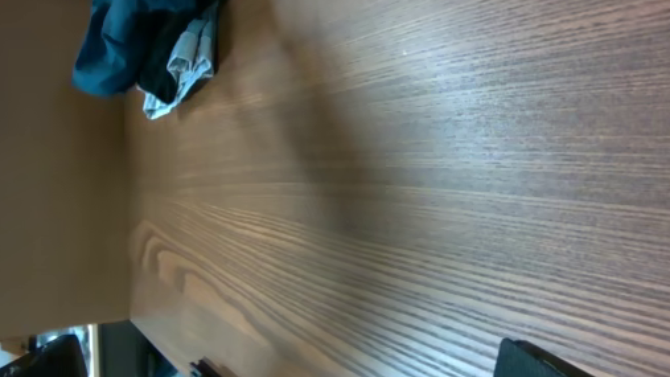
The spot at (381, 169) has a depth from the camera of 34 cm.
The spot at (89, 201) has a depth from the camera of 85 cm.
The spot at (477, 343) has a depth from the camera of 28 cm.
